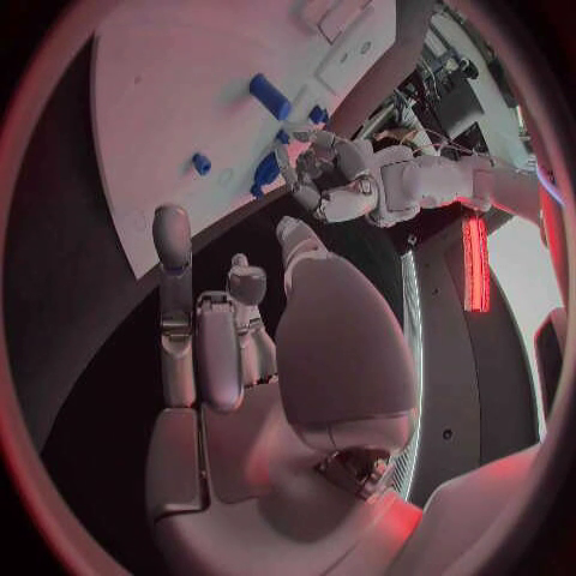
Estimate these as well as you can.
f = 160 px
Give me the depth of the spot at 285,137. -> Roughly 20.0 centimeters.
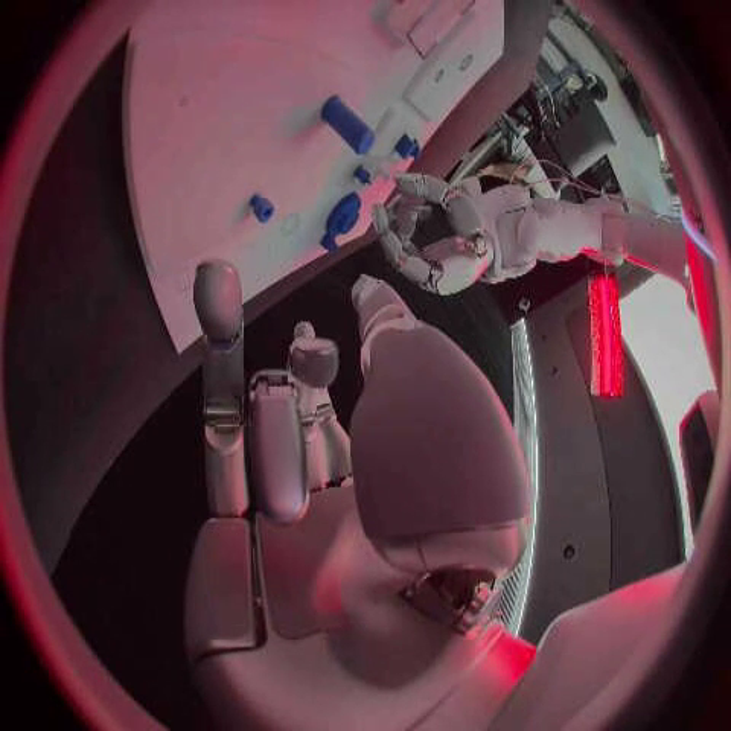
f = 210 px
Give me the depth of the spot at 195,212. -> Roughly 8.4 centimeters.
